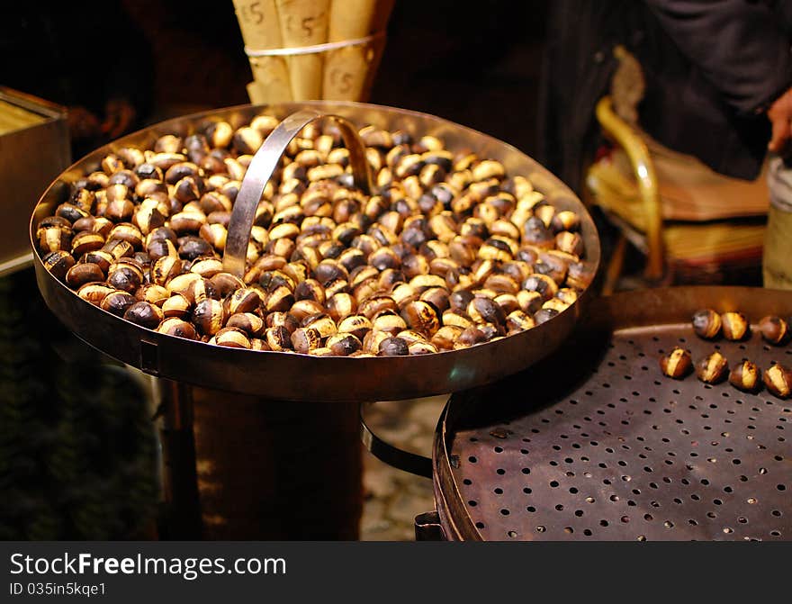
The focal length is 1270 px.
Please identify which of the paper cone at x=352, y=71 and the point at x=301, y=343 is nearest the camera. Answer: The point at x=301, y=343.
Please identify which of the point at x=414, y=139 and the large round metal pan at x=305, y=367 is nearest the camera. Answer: The large round metal pan at x=305, y=367.
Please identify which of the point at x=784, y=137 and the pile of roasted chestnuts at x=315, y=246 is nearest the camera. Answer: The pile of roasted chestnuts at x=315, y=246.
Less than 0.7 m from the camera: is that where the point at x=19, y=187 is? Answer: Nope.
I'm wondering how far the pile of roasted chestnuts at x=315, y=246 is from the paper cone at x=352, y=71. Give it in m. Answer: 0.27 m.
